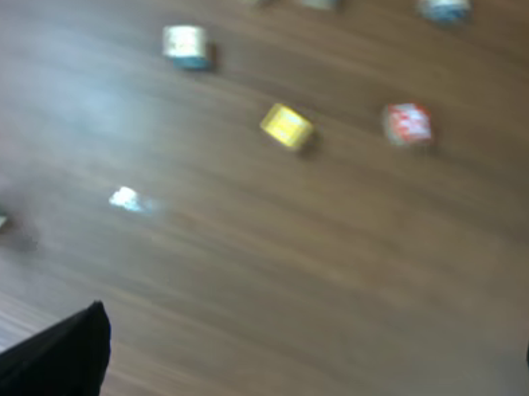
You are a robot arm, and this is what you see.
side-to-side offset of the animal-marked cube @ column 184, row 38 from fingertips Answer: 13.5 cm to the left
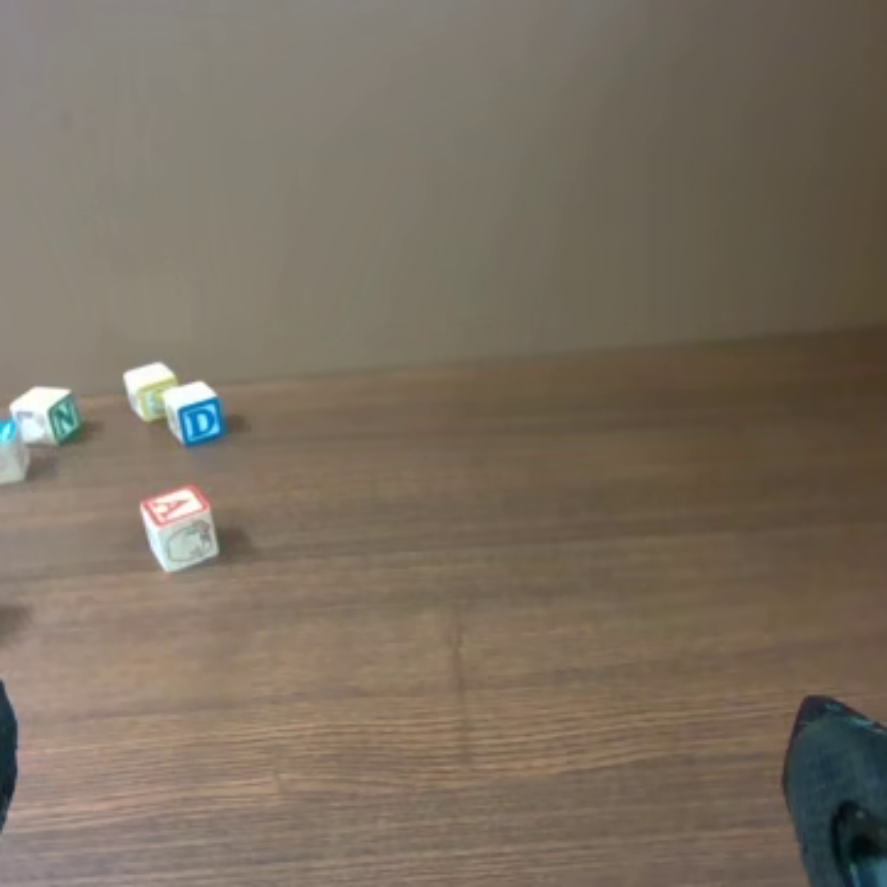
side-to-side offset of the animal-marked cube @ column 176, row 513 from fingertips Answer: 12.1 cm to the left
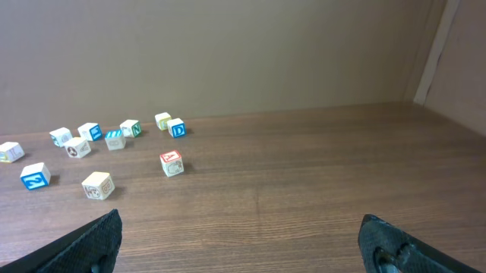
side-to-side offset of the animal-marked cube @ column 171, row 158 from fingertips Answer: 12.0 cm to the left
